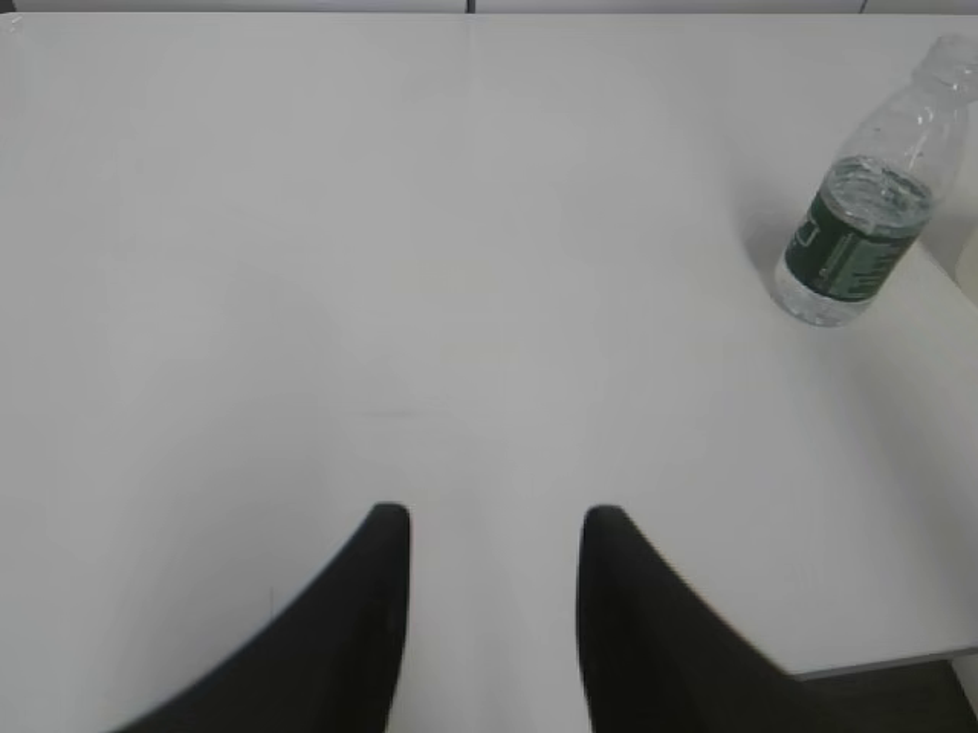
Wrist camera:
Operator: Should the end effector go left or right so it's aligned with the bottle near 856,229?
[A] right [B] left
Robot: A
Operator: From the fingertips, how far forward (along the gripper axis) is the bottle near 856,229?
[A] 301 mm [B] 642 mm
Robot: A
